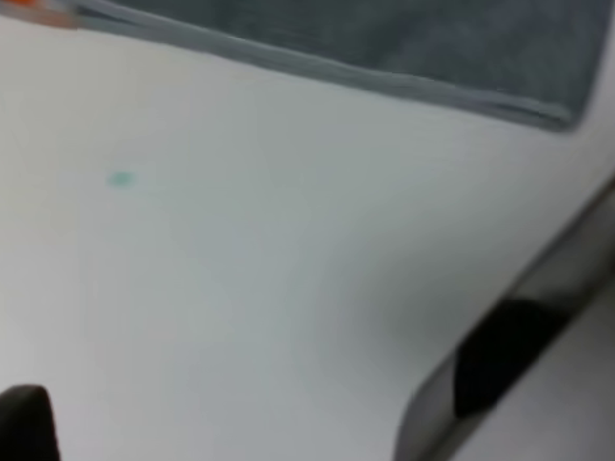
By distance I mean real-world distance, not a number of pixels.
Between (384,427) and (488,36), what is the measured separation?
18.8 centimetres

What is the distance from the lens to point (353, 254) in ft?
1.180

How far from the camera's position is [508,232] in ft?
1.221

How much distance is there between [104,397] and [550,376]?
1.109 feet

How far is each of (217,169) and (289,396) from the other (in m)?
0.105

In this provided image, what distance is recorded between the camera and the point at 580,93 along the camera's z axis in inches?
14.98

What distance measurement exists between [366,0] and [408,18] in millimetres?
21

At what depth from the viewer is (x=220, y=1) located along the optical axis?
355 mm

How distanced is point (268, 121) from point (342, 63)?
4.4 cm

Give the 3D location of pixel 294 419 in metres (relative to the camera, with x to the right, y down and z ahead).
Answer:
(-0.006, 0.083, 0.349)

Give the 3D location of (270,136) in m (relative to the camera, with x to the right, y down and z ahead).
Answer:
(-0.017, -0.042, 0.359)

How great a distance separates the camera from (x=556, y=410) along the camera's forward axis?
55.1 centimetres

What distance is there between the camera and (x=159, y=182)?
1.152 feet

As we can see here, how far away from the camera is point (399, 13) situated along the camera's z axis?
14.61 inches

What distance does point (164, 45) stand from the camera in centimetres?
35.6

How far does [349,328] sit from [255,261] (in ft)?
0.170

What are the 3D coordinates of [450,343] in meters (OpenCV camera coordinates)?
(0.066, 0.052, 0.364)

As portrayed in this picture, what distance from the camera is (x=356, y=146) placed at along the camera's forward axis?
0.365 meters
